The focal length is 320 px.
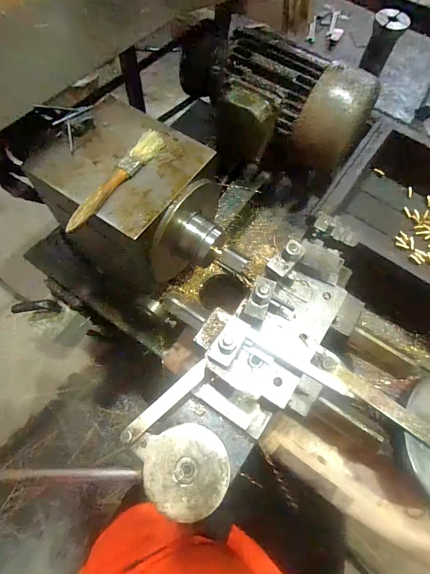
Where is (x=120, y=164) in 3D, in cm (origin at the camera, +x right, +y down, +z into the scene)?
(-10.8, -13.9, 36.8)

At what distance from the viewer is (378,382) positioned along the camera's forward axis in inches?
18.78

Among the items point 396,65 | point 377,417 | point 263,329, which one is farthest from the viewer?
point 396,65

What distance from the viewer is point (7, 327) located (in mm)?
1375

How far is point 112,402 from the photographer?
126.2cm

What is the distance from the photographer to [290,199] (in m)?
0.78

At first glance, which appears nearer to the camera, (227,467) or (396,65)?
(227,467)

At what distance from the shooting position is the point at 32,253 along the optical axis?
68.6 centimetres

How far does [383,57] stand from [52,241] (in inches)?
31.14

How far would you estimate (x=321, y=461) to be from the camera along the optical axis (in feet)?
1.66

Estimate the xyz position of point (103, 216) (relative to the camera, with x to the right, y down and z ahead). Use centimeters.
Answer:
(-12.1, -7.6, 35.0)

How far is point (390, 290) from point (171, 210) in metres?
0.42

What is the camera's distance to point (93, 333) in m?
1.32

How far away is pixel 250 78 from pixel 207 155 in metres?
0.26

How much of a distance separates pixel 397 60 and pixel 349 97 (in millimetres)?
425

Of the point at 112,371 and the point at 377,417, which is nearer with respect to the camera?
the point at 377,417

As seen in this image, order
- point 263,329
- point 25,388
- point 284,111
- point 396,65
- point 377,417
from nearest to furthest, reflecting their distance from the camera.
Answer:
point 263,329, point 377,417, point 284,111, point 396,65, point 25,388

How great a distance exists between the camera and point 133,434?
0.38 m

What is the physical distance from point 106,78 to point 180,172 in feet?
0.79

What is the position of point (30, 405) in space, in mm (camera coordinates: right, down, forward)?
(-692, 445, 1213)

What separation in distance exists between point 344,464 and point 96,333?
42.25 inches

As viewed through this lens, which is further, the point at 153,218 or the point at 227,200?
the point at 227,200

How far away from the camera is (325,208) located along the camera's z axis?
0.57 meters
